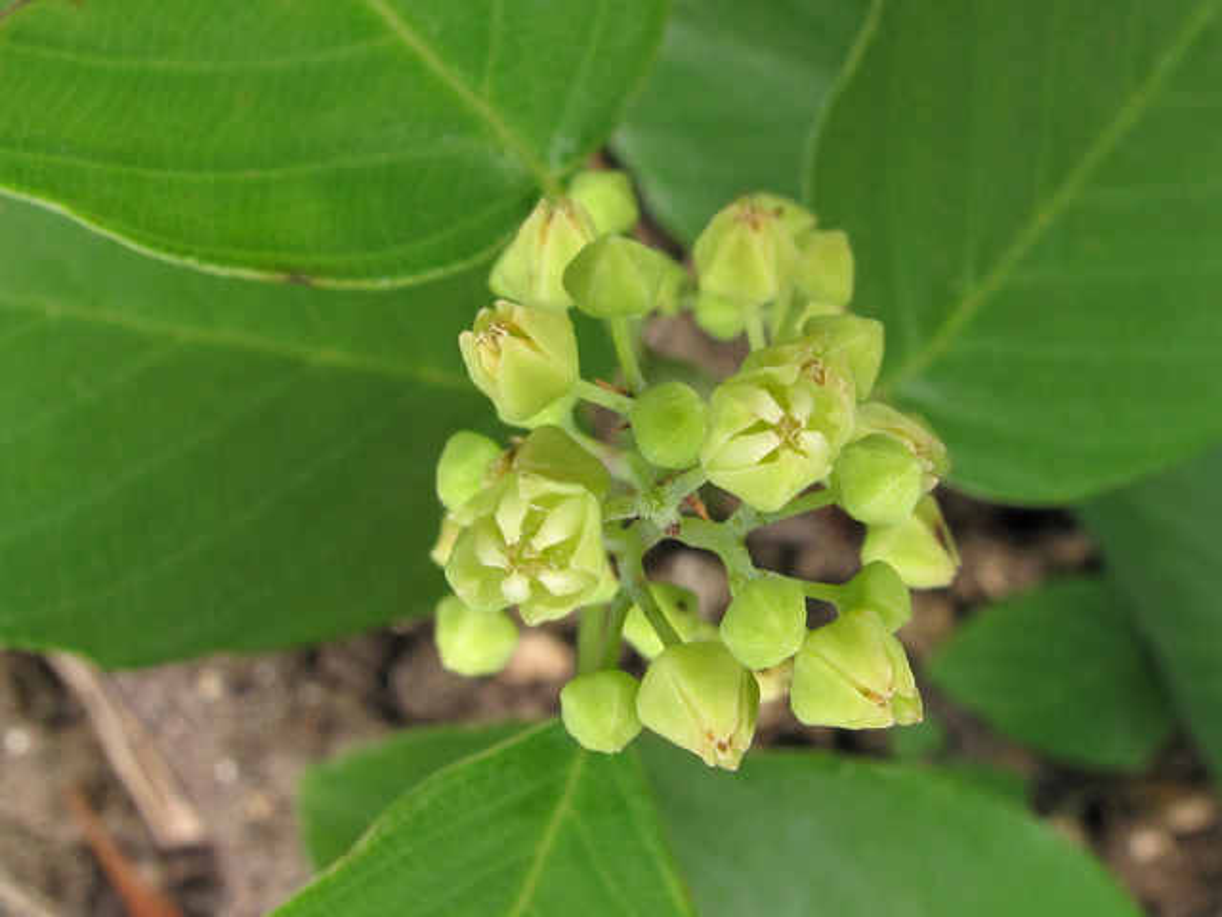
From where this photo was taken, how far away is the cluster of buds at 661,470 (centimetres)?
~11.2 cm
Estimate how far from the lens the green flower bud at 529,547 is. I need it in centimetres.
~10.0 cm
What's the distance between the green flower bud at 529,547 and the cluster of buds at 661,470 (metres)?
~0.015 m
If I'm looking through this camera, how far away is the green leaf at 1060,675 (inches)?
~8.1 in
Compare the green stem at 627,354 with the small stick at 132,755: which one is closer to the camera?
The green stem
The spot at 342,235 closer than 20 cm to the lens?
Yes
